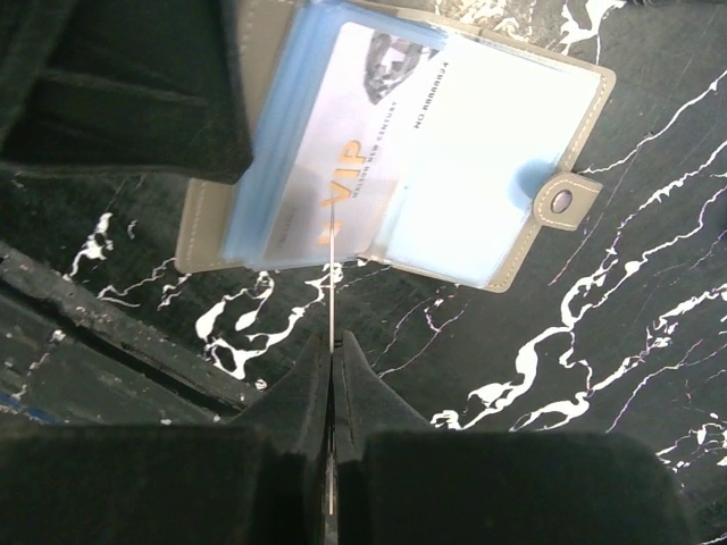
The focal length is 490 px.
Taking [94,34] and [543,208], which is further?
[543,208]

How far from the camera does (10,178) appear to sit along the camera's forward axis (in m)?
0.20

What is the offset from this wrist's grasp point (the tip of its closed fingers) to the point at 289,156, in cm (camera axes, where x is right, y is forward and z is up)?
(-1.5, 1.4, 5.9)

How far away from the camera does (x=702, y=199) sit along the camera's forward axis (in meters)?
0.23

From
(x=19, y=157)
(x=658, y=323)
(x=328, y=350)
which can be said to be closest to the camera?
(x=19, y=157)

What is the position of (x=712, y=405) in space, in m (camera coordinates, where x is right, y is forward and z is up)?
(0.200, 0.290, -0.077)

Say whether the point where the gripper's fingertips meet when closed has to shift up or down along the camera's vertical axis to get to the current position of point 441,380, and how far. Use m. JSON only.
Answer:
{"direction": "down", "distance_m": 0.039}

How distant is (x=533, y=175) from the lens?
20.9cm

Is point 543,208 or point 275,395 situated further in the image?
point 543,208

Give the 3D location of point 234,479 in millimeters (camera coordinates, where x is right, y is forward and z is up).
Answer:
(-9, 32, -14)

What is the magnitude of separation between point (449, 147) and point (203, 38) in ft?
0.37

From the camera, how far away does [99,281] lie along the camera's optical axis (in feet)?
0.76

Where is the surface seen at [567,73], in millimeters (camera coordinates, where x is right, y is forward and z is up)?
(78, 194, 77)

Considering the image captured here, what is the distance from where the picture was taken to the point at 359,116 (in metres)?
0.17

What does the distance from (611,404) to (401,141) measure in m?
0.20

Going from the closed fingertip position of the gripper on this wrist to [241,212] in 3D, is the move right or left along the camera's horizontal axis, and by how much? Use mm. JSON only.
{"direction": "left", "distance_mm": 33}

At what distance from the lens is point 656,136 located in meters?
0.21

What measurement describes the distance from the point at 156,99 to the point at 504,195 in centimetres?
14.7

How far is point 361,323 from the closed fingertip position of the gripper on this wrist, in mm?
103

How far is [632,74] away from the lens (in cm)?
19.9

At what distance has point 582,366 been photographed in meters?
0.27

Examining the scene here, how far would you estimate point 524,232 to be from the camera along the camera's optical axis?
0.23 m

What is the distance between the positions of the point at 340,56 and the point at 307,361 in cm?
9.2

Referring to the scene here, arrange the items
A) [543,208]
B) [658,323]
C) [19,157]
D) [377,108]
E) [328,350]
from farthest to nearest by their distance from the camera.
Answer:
1. [658,323]
2. [543,208]
3. [377,108]
4. [328,350]
5. [19,157]

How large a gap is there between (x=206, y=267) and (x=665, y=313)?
0.743 feet

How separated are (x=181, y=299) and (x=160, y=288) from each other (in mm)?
11

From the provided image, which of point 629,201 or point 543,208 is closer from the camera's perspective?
point 543,208
